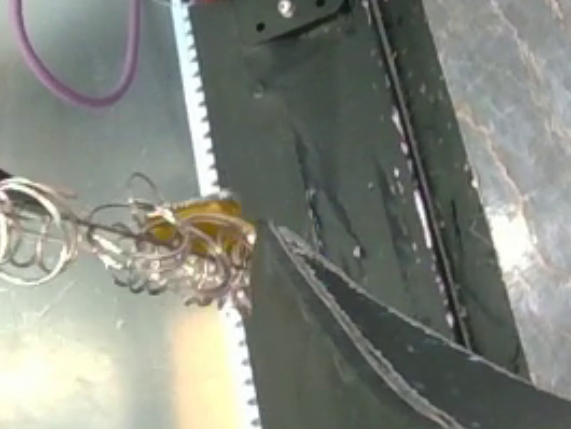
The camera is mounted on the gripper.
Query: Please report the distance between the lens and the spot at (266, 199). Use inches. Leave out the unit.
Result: 21.7
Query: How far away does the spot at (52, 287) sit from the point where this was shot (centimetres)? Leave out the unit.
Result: 60.5
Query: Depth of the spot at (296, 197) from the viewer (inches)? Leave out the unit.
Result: 21.4
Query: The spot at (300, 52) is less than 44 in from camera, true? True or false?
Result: true
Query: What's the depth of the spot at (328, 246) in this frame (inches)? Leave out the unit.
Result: 20.9
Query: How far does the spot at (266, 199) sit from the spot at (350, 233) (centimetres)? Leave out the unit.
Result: 5.6
